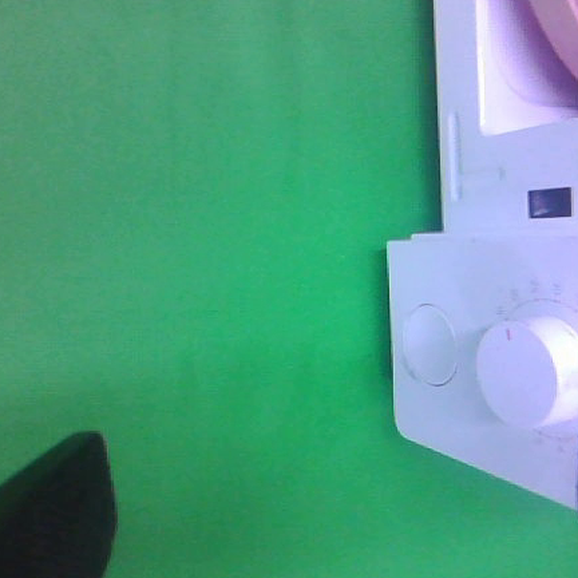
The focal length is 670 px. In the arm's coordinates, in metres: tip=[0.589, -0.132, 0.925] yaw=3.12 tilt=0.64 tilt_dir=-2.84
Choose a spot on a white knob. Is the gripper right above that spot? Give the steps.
White knob: pixel (535, 372)
Going straight down, the gripper lands at: (87, 324)
Offset right in the picture ~ 0.105 m
Offset up in the picture ~ -0.009 m
Picture right, in the arm's axes = (cos(yaw), sin(yaw)) = (cos(3.12), sin(3.12)) = (-1.000, 0.022)
Picture up, in the arm's axes = (-sin(yaw), cos(yaw)) = (-0.022, -1.000)
Move = offset right * picture right + offset up * picture up = 0.105 * (-1.000, 0.022) + (-0.009) * (-0.022, -1.000) = (-0.105, 0.011) m
Target = tip + move = (0.589, -0.132) + (-0.105, 0.011) = (0.484, -0.121) m
Length of the move = sqrt((-0.105)**2 + 0.011**2) = 0.106 m
Lined up (within 0.02 m)? 0.106 >= 0.02, so no
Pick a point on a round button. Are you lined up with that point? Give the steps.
Round button: pixel (430, 344)
Going straight down, the gripper lands at: (87, 324)
Offset right in the picture ~ 0.119 m
Offset up in the picture ~ -0.013 m
Picture right, in the arm's axes = (cos(yaw), sin(yaw)) = (cos(3.12), sin(3.12)) = (-1.000, 0.022)
Picture up, in the arm's axes = (-sin(yaw), cos(yaw)) = (-0.022, -1.000)
Move = offset right * picture right + offset up * picture up = 0.119 * (-1.000, 0.022) + (-0.013) * (-0.022, -1.000) = (-0.119, 0.016) m
Target = tip + move = (0.589, -0.132) + (-0.119, 0.016) = (0.470, -0.116) m
Length of the move = sqrt((-0.119)**2 + 0.016**2) = 0.120 m
Lined up (within 0.02 m)? 0.120 >= 0.02, so no
